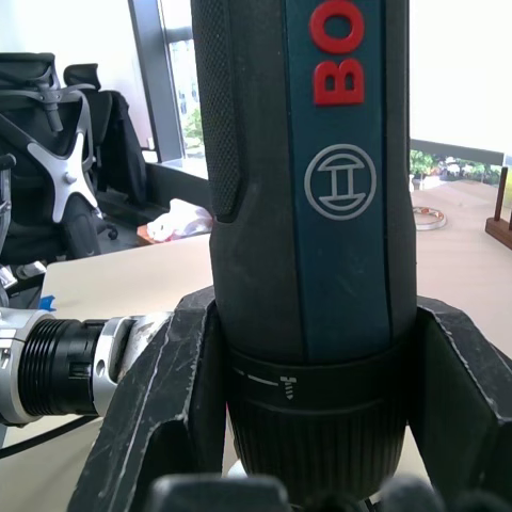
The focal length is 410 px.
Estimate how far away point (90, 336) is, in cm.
24.8
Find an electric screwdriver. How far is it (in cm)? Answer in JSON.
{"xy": [304, 79], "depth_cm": 6.1}
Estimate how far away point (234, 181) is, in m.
0.066
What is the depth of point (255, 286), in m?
0.069
